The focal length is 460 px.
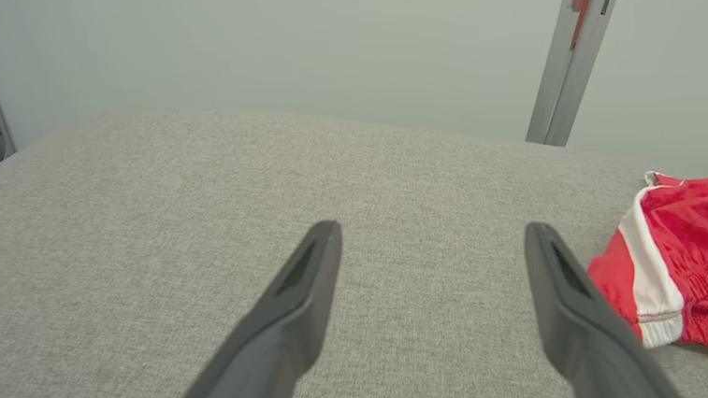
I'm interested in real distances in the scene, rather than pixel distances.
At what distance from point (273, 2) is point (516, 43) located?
0.383 meters

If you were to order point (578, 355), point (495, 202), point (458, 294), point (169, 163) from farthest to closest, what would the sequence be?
point (169, 163), point (495, 202), point (458, 294), point (578, 355)

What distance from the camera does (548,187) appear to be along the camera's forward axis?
1.224 ft

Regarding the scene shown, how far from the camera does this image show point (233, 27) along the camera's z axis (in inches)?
29.98

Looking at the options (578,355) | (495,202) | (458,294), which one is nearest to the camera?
(578,355)

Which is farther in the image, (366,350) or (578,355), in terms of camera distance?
(366,350)

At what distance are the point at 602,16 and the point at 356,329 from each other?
2.167 feet

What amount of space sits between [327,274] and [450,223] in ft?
0.779

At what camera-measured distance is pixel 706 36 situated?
0.638 metres

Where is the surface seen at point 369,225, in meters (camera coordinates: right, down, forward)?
(0.011, 0.018, 0.317)

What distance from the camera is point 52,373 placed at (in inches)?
8.83

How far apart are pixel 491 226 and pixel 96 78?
31.03 inches

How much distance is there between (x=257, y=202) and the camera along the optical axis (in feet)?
1.109

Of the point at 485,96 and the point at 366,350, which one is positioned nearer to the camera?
the point at 366,350

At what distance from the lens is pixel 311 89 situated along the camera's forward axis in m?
0.794

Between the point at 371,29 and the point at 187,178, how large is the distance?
0.467 meters

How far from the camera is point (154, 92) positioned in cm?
84.4

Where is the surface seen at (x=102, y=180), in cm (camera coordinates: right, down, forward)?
(-18.5, -1.3, 36.3)

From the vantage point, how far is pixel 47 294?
0.265 meters

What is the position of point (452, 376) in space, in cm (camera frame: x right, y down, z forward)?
(4.9, 8.9, 22.0)

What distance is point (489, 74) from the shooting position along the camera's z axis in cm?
72.8

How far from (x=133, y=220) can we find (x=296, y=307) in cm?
27.2
